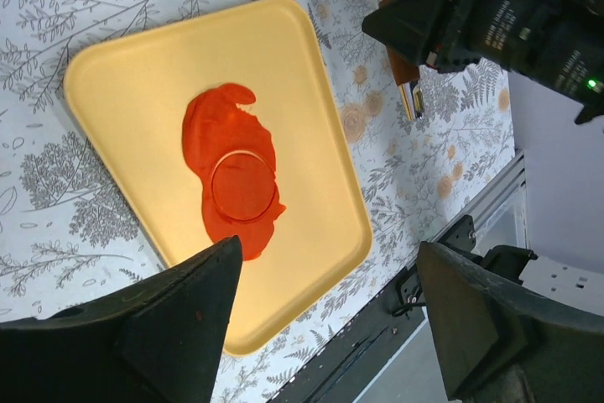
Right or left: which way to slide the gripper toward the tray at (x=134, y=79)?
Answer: left
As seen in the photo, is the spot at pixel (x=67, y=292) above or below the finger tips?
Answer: below
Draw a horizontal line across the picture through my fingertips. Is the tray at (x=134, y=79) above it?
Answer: yes
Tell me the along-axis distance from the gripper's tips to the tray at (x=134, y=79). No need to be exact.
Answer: 0.17 metres
